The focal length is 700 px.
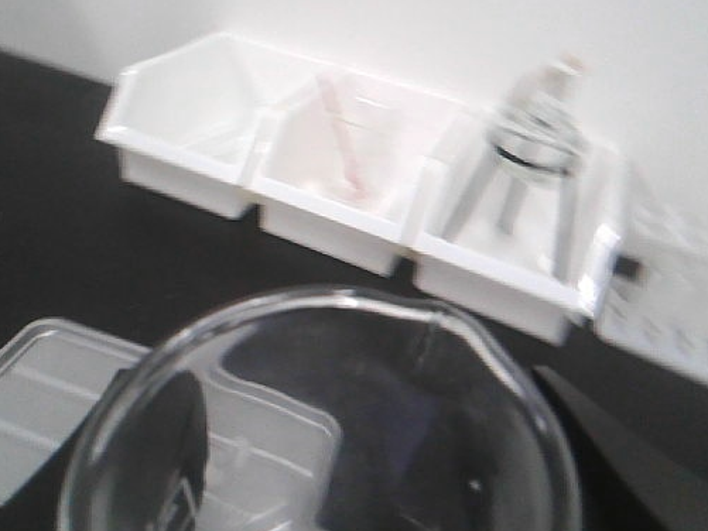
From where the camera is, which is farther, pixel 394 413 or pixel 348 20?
pixel 348 20

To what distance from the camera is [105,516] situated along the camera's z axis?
0.279 ft

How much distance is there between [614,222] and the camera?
0.59m

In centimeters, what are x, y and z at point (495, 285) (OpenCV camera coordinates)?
(12.2, 1.7, 60.9)

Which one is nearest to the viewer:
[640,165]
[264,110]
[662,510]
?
[662,510]

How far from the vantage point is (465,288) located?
0.62 metres

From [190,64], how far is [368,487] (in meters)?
0.70

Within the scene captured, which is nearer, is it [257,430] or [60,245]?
[257,430]

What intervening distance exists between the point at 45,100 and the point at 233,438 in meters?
0.84

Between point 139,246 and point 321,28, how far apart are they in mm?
336

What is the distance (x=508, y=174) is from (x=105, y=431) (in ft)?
2.04

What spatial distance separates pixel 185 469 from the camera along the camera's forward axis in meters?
0.11

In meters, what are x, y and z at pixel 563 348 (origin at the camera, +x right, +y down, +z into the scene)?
(0.181, 0.071, 0.619)

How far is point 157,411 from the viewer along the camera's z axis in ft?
0.32

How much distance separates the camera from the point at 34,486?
0.09 metres

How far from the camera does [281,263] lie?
25.07 inches

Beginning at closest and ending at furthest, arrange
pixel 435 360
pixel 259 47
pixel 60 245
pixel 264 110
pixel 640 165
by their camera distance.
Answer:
pixel 435 360 < pixel 60 245 < pixel 264 110 < pixel 640 165 < pixel 259 47

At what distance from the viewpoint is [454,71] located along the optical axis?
0.75m

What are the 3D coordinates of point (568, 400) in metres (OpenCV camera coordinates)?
(0.031, 0.019, 0.102)

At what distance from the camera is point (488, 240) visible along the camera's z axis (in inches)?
29.33

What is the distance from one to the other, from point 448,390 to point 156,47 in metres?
0.85

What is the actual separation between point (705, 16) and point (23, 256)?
0.64 metres

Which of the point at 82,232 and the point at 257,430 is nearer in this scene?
the point at 257,430
